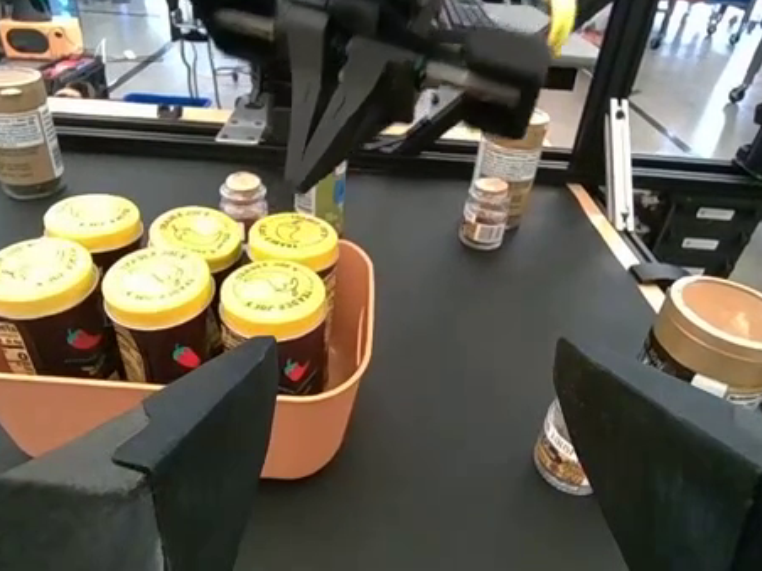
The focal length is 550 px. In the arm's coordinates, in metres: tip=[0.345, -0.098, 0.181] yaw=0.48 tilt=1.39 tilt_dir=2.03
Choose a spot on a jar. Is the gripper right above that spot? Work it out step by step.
Jar: pixel (159, 287)
Going straight down, the gripper lands: below the picture
Gap right in the picture ≈ -0.098 m
Gap up in the picture ≈ 0.126 m
Picture right, in the arm's axes = (cos(yaw), sin(yaw)) = (cos(0.48), sin(0.48)) = (0.887, 0.462)
Picture up, in the arm's axes = (-sin(yaw), cos(yaw)) = (-0.462, 0.887)
Move = gap right · picture right + gap up · picture up = -0.098 · (0.887, 0.462) + 0.126 · (-0.462, 0.887) = (-0.145, 0.066) m
Goal = tip + move = (0.345, -0.098) + (-0.145, 0.066) = (0.200, -0.032) m
Length of the move = √((-0.145)² + 0.066²) = 0.159 m
Lined up (within 0.02 m)? 0.159 ≥ 0.02, so no
